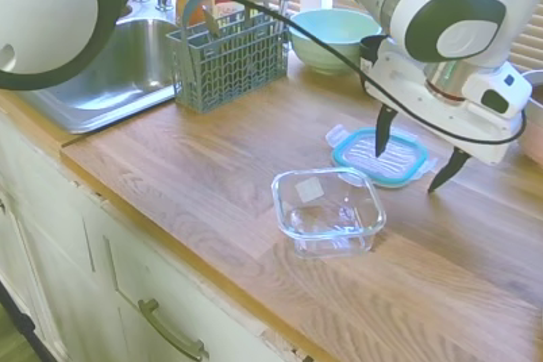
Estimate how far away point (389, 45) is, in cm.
68.5
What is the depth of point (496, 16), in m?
0.513
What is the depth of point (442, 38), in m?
0.508
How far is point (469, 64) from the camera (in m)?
0.586
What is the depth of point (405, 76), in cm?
67.5
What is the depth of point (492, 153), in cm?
63.9
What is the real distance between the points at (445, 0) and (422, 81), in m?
0.181
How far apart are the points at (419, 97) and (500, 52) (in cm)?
12.1
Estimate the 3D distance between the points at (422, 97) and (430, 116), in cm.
2.6
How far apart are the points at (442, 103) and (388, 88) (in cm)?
7.3
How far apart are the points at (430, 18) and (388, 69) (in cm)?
19.0
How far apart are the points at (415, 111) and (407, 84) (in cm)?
3.7
